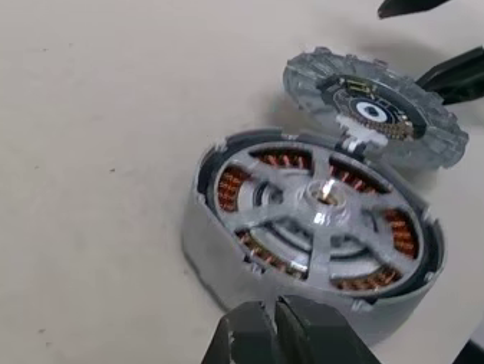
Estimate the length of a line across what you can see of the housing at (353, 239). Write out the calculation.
True size ≈ 9.1 cm
Edge pixels: (188, 200), (445, 261)
Apparent size = √((445 − 188)² + (261 − 200)²) = 264 px
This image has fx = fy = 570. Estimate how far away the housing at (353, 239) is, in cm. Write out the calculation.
Depth = focal length × true size / apparent size = 570 × 9.1 / 264 = 19.6 cm
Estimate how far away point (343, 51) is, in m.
0.347
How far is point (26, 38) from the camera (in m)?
0.266
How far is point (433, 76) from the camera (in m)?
0.305
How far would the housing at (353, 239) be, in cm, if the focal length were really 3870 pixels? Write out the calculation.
Depth = focal length × true size / apparent size = 3870 × 9.1 / 264 = 133.4 cm
